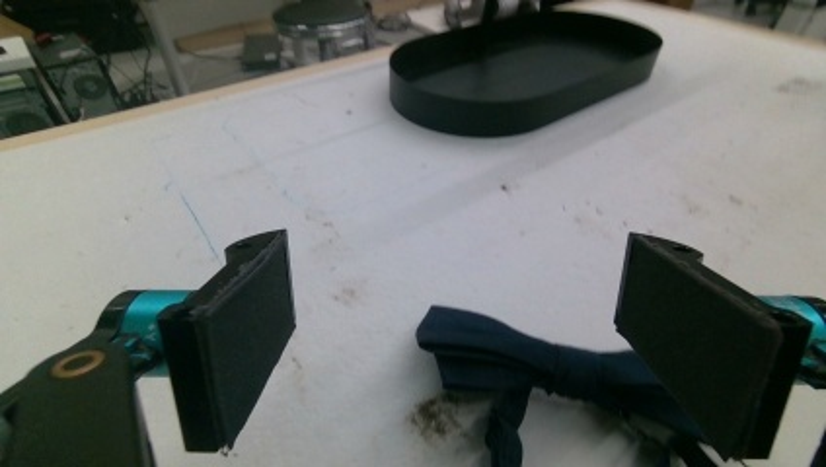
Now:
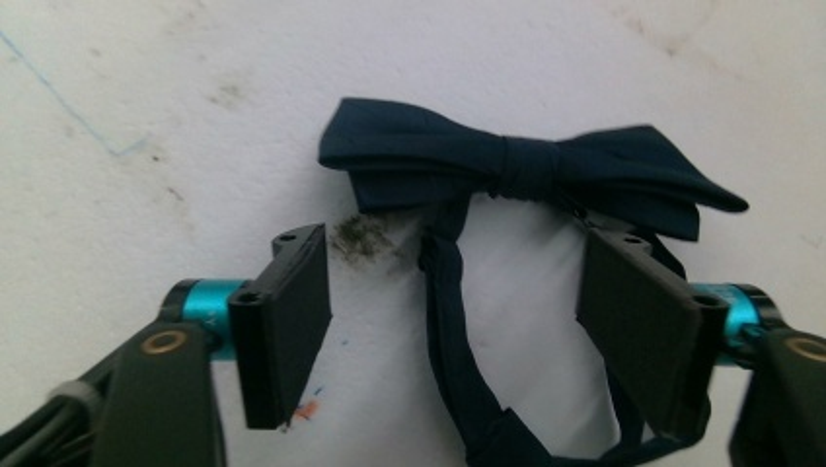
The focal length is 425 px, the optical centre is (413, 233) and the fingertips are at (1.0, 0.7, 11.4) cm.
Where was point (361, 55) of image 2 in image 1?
[446, 277]
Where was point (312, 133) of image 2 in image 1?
[405, 329]
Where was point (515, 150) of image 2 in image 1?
[565, 355]
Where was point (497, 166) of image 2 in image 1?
[551, 364]
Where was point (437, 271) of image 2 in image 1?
[501, 448]
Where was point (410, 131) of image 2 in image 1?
[482, 332]
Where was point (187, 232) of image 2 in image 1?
[300, 394]
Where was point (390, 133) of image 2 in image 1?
[467, 331]
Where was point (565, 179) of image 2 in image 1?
[609, 382]
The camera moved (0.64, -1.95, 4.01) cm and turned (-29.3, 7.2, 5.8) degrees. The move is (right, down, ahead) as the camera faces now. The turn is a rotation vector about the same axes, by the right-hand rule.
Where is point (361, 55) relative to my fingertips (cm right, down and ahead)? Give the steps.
In image 1: (446, 277)
Lens distortion: small
With the camera's turn undone = (446, 277) rotated by (29.3, -7.2, -5.8) degrees = (385, 48)
Shift in x = 385 - 361 = 24 px
Pixels from centre = 385 - 413 = -28 px
Depth = (focal length * move right - pixels from centre * move ahead) / shift = (425 * 0.64 - (-28) * 4.01) / 24 = (272 - (-112.28)) / 24 = 384.28 / 24 = 16.0 cm
Right of the camera = (x - centre x) * depth / focal length = (361 - 413) * 16.0 / 425 = -2.0 cm
Down from the camera = (y - centre y) * depth / focal length = (55 - 233) * 16.0 / 425 = -6.7 cm
From the fingertips = (right, down, depth) - fingertips = (-2.0, -6.7, 16.0) - (1.0, 0.7, 11.4) = (-3.0, -7.4, 4.6) cm
Between the fingers? no
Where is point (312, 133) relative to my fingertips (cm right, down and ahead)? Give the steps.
In image 1: (405, 329)
Lens distortion: small
With the camera's turn undone = (405, 329) rotated by (29.3, -7.2, -5.8) degrees = (348, 110)
Shift in x = 348 - 312 = 36 px
Pixels from centre = 348 - 413 = -65 px
Depth = (focal length * move right - pixels from centre * move ahead) / shift = (425 * 0.64 - (-65) * 4.01) / 36 = (272 - (-260.65)) / 36 = 532.65 / 36 = 14.8 cm
Right of the camera = (x - centre x) * depth / focal length = (312 - 413) * 14.8 / 425 = -3.5 cm
Down from the camera = (y - centre y) * depth / focal length = (133 - 233) * 14.8 / 425 = -3.5 cm
From the fingertips = (right, down, depth) - fingertips = (-3.5, -3.5, 14.8) - (1.0, 0.7, 11.4) = (-4.5, -4.2, 3.4) cm
Between the fingers? no
